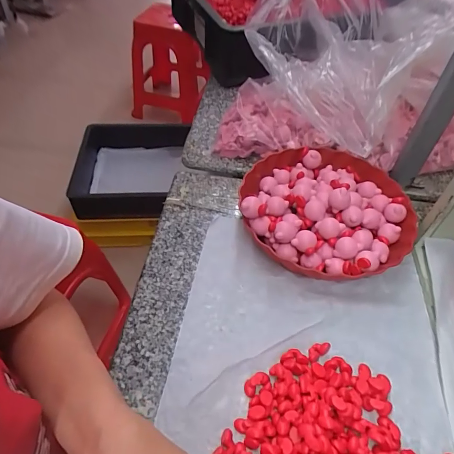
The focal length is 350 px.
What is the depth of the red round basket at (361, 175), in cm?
51.6
